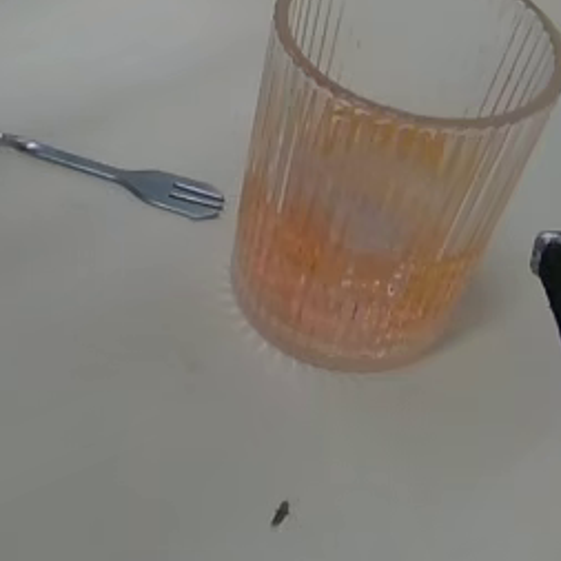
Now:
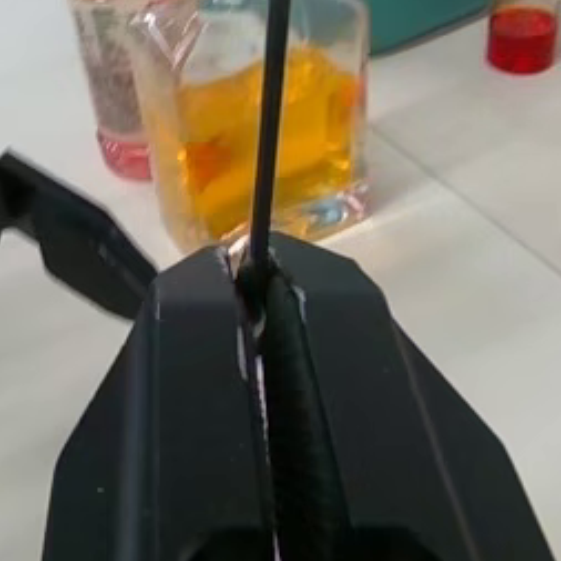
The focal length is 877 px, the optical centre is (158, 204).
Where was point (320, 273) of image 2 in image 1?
on the gripper
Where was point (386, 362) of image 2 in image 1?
on the gripper
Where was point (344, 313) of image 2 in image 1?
on the gripper
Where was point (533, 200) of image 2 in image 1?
out of view
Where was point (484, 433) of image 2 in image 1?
on the gripper
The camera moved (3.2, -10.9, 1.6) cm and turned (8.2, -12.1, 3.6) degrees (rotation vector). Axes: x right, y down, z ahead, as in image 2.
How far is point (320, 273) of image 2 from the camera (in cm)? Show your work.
Match in image 1: it moves with the camera, so can't triangulate
Depth ~ 8.1 cm
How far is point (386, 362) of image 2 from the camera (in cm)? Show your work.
Match in image 1: it moves with the camera, so can't triangulate
Depth ~ 7.0 cm
